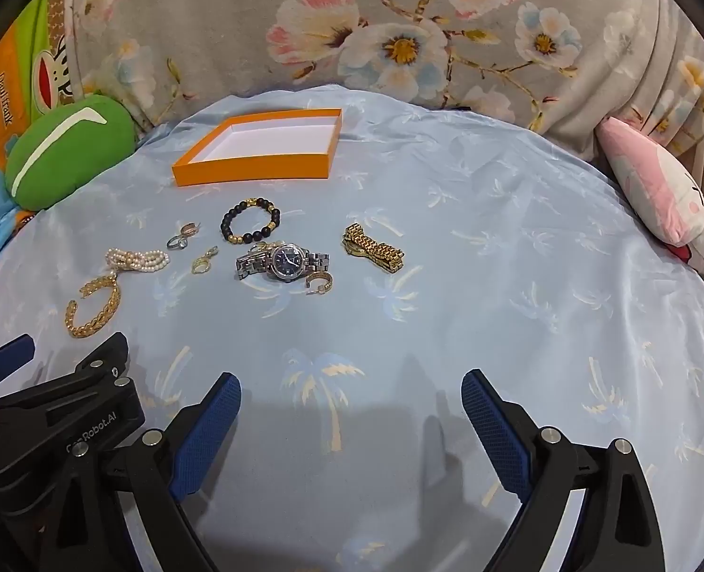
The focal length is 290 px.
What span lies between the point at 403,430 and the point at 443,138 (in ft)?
1.478

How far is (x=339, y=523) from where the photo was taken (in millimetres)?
91

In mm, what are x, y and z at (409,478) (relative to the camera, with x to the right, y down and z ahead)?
(25, 84, 106)

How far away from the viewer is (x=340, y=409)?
131mm

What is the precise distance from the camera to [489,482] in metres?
0.102

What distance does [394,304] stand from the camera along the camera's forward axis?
183 millimetres

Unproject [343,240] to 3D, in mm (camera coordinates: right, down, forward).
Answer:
(-7, -36, 232)

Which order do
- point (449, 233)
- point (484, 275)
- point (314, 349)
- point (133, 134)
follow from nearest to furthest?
point (314, 349) < point (484, 275) < point (449, 233) < point (133, 134)

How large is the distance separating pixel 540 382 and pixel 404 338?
8.9 cm

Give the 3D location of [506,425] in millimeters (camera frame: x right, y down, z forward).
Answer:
(48, 43, 74)

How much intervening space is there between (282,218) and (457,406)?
0.208 metres

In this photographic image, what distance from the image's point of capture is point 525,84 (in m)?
0.435

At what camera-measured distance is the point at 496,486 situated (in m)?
0.100

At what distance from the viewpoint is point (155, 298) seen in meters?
0.179

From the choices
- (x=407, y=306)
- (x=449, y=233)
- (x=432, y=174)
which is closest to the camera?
(x=407, y=306)

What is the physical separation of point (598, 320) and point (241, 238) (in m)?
0.303

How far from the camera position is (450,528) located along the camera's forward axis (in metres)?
0.087

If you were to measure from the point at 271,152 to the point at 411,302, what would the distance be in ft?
1.054

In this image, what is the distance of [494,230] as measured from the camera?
0.834 feet

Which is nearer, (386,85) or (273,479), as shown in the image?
(273,479)

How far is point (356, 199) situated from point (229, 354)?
7.83 inches

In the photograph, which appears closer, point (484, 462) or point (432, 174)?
point (484, 462)

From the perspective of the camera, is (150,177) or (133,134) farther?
(133,134)
